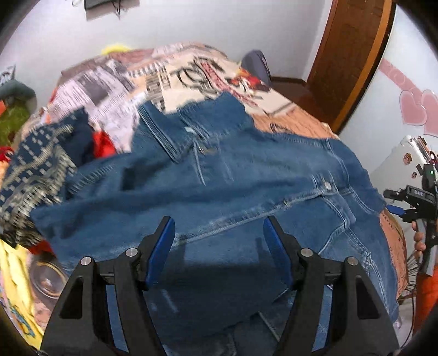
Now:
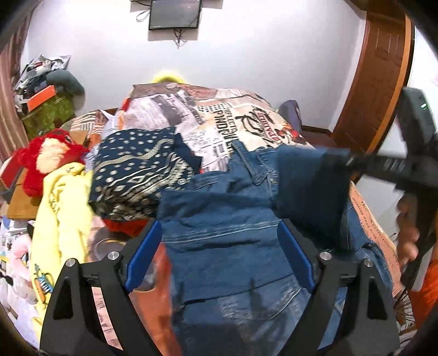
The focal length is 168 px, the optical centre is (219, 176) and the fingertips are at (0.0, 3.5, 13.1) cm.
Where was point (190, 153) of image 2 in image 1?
[91, 137]
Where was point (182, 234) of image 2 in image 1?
[69, 259]
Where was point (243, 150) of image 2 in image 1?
[152, 114]
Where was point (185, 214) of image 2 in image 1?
[63, 234]
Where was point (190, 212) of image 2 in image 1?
[66, 231]
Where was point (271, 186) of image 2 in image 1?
[200, 159]
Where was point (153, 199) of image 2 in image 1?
[32, 221]
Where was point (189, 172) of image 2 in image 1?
[72, 170]
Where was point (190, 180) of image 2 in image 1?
[64, 184]
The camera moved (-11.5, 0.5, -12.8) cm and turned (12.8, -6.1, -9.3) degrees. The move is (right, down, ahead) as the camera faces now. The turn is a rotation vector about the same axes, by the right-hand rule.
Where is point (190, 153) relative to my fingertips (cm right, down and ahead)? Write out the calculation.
Same point in image 1: (91, 137)
Lens distortion: too large to triangulate
Depth ≈ 34.5 cm
Right of the camera ≈ -6.1 cm
Down from the camera ≈ -4.8 cm
From the fingertips = (right, down, depth) − fingertips = (-6.1, -4.8, 34.5) − (0.0, 3.5, 13.1) = (-6.1, -8.3, 21.4) cm
Between the fingers? no
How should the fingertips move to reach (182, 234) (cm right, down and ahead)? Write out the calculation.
Same point in image 1: (69, 259)
Lens distortion: too large to triangulate
Depth ≈ 23.8 cm
Right of the camera ≈ -5.6 cm
Down from the camera ≈ 8.8 cm
From the fingertips = (right, down, depth) − fingertips = (-5.6, 8.8, 23.8) − (0.0, 3.5, 13.1) = (-5.6, 5.3, 10.7) cm
Between the fingers? no
